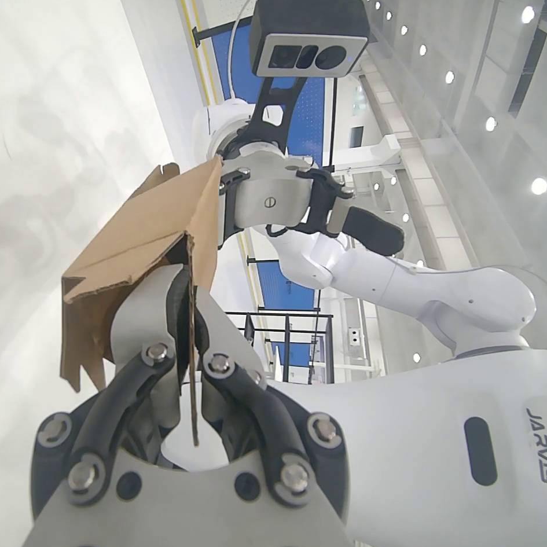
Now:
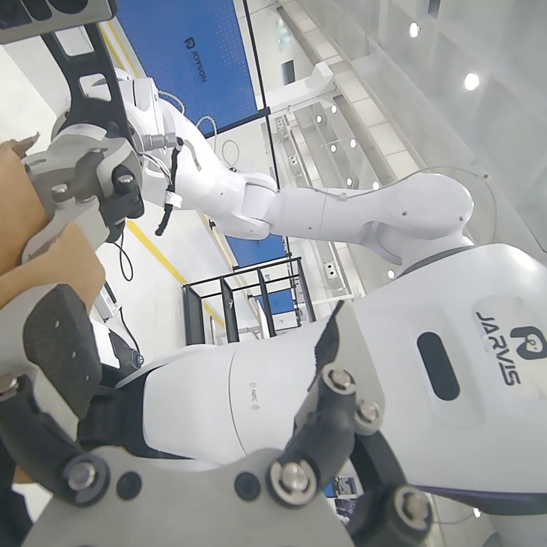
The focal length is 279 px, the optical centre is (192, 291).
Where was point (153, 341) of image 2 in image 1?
hidden
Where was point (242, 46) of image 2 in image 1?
[323, 105]
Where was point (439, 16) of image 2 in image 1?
[518, 116]
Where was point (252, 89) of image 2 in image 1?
[322, 145]
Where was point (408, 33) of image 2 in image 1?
[484, 126]
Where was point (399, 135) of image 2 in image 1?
[455, 220]
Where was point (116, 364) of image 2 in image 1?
hidden
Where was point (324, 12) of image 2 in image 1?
[405, 89]
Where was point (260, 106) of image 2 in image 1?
[325, 162]
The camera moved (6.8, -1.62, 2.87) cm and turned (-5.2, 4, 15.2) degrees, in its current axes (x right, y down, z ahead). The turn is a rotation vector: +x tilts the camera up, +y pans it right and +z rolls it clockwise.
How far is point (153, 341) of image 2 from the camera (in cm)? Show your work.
In image 1: hidden, so can't triangulate
Depth ~ 192.9 cm
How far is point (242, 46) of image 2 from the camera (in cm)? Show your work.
In image 1: (323, 105)
Lens distortion: too large to triangulate
Depth ~ 234.9 cm
